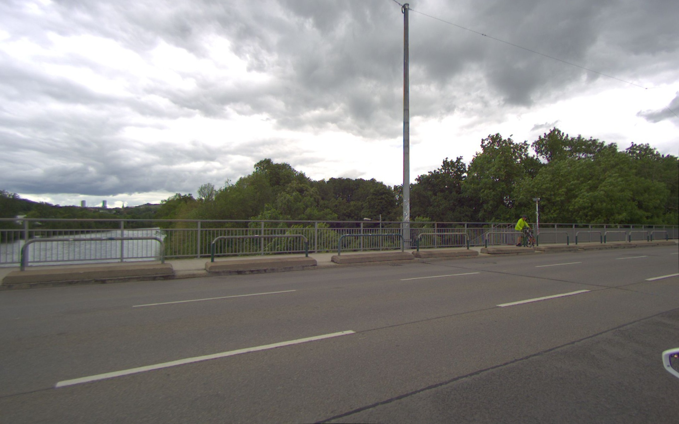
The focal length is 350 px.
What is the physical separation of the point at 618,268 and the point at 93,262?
50.3 feet

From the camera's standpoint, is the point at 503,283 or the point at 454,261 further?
the point at 454,261

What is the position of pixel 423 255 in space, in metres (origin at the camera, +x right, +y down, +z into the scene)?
(3.18, 1.54, 13.57)

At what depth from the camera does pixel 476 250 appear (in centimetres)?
1522

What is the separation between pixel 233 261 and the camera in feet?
32.3

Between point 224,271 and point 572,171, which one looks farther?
point 572,171

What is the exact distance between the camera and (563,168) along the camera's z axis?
34087 millimetres

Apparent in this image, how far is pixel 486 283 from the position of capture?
25.4 feet

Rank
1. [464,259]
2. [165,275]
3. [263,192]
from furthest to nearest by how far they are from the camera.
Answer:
1. [263,192]
2. [464,259]
3. [165,275]

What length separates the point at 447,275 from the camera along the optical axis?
9.02 m

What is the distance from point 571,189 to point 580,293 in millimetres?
31940

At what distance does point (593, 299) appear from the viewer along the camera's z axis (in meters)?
6.38

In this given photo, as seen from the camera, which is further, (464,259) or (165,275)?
(464,259)

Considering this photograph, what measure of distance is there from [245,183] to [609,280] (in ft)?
200

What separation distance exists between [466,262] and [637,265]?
531 centimetres

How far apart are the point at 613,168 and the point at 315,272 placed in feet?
121

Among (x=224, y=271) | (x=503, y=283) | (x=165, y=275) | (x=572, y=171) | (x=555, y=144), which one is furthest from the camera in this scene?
(x=555, y=144)

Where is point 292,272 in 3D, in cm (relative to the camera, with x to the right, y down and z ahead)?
(-135, 153, 956)

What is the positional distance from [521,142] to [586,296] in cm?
4671

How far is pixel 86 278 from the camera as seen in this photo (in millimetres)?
8073

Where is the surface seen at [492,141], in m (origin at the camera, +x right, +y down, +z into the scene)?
(20.80, -9.77, 48.30)

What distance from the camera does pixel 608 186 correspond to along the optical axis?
101ft

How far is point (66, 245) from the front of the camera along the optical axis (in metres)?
10.3
